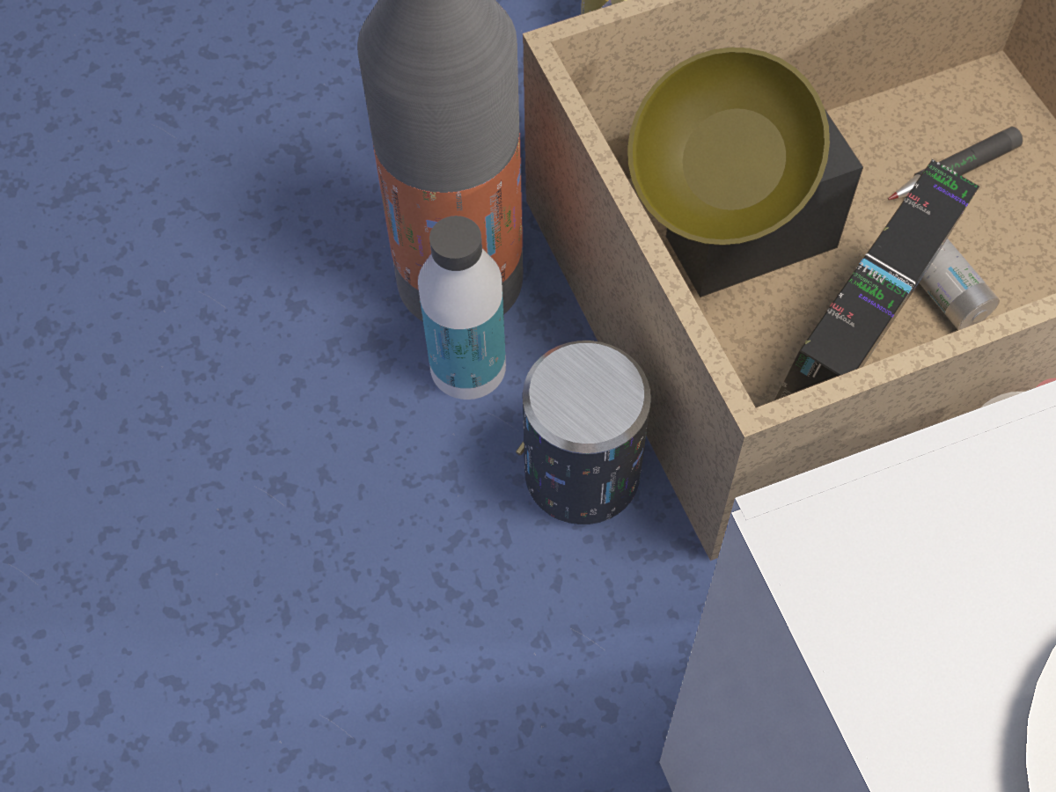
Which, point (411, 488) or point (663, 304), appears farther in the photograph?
point (411, 488)

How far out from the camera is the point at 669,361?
799 millimetres

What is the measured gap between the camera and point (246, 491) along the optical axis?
0.893 m

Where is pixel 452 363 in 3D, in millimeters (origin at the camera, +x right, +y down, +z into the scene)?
(-48, -20, 884)

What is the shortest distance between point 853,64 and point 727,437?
15.04 inches

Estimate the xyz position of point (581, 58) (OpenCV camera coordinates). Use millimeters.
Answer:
(33, -211, 872)

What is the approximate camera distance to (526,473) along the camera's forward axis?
86.9cm

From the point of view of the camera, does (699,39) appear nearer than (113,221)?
Yes

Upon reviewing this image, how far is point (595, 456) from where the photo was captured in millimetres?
789

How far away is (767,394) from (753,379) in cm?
1.4

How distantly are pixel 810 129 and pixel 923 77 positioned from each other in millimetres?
245

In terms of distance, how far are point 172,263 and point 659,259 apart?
0.384m

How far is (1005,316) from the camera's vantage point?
0.751 meters

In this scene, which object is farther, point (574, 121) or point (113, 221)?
point (113, 221)

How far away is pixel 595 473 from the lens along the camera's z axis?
0.810m

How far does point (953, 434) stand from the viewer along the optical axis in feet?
1.666

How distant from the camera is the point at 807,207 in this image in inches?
35.78
